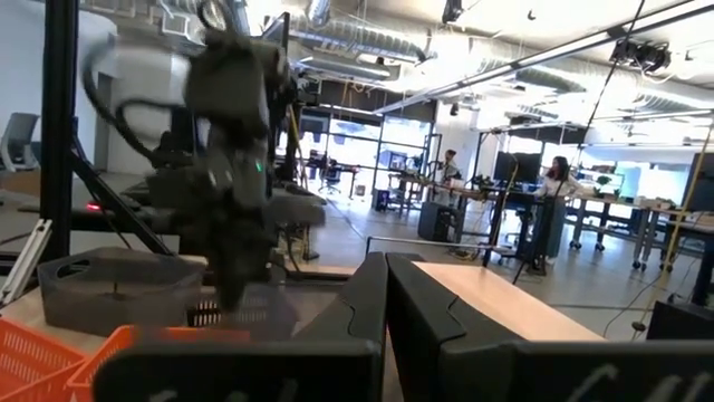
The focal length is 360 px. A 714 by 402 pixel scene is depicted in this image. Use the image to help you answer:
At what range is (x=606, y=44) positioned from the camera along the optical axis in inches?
149.26

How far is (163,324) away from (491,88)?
18.569 feet

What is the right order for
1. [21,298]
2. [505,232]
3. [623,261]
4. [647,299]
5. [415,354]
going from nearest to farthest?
[415,354] → [21,298] → [647,299] → [505,232] → [623,261]

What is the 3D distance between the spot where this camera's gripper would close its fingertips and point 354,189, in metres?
5.33

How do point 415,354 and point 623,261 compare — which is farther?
point 623,261

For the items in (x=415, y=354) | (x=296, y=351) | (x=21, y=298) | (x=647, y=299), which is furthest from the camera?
(x=647, y=299)

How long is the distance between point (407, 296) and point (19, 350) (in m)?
0.51

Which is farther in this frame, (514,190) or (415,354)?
(514,190)

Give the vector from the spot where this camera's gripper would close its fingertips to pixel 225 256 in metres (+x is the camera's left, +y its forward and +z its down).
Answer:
(0.127, 0.220, 0.030)

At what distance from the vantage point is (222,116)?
0.952ft

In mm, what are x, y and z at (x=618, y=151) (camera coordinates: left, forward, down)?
(-3916, 5291, -760)

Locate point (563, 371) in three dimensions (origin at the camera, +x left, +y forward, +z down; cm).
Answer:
(-2.1, 3.6, 1.7)

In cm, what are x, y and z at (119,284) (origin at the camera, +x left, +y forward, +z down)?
(40.5, 62.3, 14.1)

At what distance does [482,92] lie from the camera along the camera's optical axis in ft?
17.56

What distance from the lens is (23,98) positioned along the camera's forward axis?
3794 mm

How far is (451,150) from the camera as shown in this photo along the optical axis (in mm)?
5353

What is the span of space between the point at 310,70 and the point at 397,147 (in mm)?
1689

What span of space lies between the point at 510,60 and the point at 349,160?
248.8 centimetres

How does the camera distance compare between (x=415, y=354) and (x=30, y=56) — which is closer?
(x=415, y=354)

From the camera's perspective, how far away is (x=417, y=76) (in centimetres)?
534.0

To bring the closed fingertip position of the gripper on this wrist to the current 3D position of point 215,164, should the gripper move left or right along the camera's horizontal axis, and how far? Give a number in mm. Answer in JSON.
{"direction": "left", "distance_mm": 127}

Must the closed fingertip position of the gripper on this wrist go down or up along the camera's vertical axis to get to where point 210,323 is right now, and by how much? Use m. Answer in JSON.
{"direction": "down", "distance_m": 0.173}

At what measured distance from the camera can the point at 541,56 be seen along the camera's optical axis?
4126 mm

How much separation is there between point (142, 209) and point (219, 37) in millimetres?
890

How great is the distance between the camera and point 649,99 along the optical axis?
479.9 cm

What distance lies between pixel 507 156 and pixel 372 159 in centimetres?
199.8

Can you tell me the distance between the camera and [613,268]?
4735 mm
